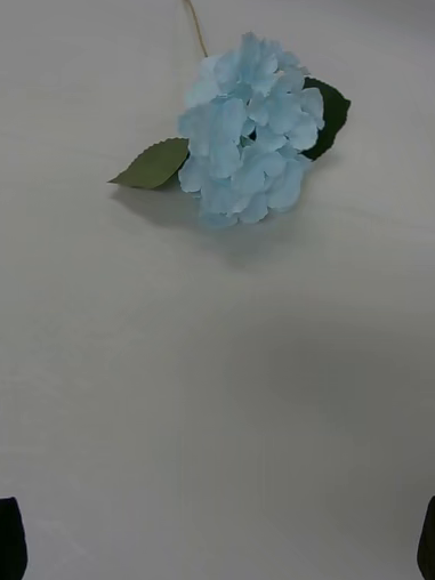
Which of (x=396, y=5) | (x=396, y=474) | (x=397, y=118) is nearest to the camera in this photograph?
(x=396, y=474)

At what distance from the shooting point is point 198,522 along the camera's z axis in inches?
13.36

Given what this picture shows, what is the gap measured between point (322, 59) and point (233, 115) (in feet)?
0.76

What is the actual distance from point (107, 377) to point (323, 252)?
22.5cm

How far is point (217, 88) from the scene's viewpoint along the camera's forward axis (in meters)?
0.34

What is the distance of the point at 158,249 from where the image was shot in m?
0.40

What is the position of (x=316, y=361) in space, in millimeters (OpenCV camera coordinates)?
(87, 62, 389)

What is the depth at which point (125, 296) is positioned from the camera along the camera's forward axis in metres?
0.39

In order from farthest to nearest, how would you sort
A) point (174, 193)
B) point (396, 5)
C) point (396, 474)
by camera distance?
point (396, 5), point (174, 193), point (396, 474)

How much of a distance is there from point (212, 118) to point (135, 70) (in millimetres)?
181

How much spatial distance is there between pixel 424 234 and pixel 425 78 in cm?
20.4

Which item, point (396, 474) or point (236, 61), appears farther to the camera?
point (396, 474)

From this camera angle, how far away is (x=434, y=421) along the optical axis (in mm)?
384

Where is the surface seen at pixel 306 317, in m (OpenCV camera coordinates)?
(0.080, 0.025, 0.401)

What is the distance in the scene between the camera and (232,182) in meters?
0.36

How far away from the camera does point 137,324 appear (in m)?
0.38

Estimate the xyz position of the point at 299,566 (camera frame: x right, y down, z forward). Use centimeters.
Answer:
(6.3, 21.2, 33.7)

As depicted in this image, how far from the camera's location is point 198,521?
0.34 meters

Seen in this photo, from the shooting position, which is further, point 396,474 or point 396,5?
point 396,5

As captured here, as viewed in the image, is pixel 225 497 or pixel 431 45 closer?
pixel 225 497

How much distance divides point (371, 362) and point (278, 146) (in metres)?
0.20

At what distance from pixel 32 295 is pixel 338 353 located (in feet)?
0.88

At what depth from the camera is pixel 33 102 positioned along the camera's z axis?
0.44m
